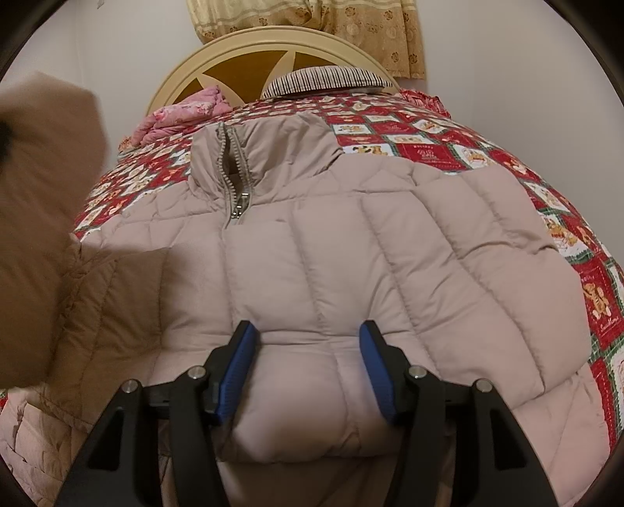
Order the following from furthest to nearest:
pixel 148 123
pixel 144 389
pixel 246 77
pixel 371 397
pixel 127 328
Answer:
pixel 246 77 → pixel 148 123 → pixel 127 328 → pixel 371 397 → pixel 144 389

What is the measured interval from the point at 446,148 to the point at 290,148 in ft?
0.878

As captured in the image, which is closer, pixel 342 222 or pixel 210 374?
pixel 210 374

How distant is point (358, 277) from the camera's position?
12.0 cm

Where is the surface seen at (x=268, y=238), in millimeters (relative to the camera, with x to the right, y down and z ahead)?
(-22, -16, 139)

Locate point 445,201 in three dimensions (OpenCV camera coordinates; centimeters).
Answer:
(9.5, -4.4, 13.9)

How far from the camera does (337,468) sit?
7.3 centimetres

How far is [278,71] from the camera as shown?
1106mm

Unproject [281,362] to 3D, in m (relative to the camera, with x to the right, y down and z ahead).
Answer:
(-0.010, 0.042, 0.098)

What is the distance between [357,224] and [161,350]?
0.440 ft

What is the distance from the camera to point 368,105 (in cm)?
59.2

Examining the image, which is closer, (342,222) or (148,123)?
(342,222)

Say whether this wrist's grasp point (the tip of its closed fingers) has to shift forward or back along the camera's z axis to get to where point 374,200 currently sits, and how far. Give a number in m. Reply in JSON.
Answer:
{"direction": "forward", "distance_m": 0.028}

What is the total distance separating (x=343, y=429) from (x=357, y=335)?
0.047 meters

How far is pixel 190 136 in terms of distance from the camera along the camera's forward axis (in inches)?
26.69

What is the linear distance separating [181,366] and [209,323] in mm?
27

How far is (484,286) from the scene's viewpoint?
0.328ft

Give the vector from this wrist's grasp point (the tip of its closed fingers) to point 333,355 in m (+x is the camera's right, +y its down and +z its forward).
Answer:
(0.012, 0.004, -0.027)

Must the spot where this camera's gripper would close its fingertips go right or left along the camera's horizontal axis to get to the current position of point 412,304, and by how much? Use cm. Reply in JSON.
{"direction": "right", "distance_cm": 5.3}

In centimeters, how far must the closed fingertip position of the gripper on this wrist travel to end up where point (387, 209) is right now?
9.2

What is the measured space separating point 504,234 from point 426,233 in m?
0.055

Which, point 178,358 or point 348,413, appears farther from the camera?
point 178,358

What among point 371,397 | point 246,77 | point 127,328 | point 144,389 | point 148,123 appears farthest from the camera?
point 246,77

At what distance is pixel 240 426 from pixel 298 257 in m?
0.089

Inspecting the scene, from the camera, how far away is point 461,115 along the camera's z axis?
1208 mm

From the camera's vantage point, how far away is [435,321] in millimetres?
102

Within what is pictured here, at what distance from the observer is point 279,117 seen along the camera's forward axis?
22.1 centimetres
